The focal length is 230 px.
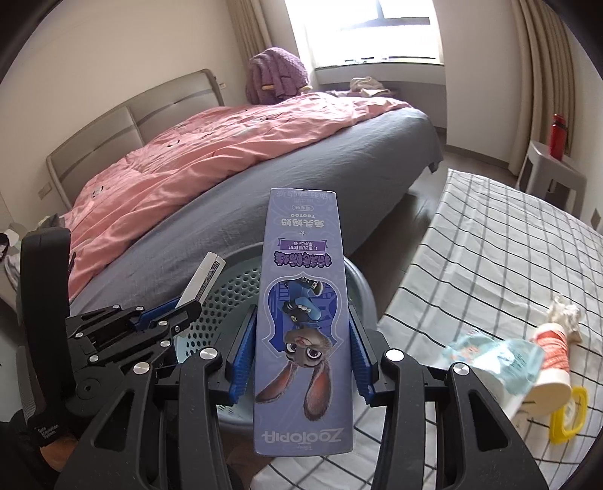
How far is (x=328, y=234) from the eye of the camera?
0.127 m

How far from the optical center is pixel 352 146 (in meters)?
0.567

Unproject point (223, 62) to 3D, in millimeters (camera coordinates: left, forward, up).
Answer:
(877, 1823, 2132)

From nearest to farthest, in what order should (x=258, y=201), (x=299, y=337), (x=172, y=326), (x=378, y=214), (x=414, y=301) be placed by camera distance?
1. (x=299, y=337)
2. (x=172, y=326)
3. (x=414, y=301)
4. (x=258, y=201)
5. (x=378, y=214)

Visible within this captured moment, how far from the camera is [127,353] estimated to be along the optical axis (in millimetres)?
102

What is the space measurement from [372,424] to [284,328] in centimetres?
14.8

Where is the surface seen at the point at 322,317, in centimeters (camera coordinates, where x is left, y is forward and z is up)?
(-0.9, 10.4, -3.0)

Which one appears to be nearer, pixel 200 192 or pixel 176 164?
pixel 200 192

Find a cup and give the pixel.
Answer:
[550,351]

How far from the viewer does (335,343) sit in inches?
3.84

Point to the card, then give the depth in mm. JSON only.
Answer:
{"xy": [200, 279], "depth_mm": 196}

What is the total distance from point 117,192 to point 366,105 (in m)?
0.912

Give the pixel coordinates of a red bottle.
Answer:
(558, 136)

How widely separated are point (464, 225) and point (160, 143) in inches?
78.32

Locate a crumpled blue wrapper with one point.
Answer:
(490,358)

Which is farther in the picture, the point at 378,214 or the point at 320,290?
the point at 378,214

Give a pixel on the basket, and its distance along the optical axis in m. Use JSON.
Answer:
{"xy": [226, 298], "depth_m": 0.359}

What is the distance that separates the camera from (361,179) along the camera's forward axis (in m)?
0.569

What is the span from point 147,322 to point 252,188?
0.360 m

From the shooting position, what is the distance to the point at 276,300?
10.7 centimetres

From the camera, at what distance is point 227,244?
1.270ft

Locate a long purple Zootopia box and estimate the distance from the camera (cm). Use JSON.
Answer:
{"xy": [302, 302], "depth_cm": 10.7}

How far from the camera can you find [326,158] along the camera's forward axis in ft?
1.711
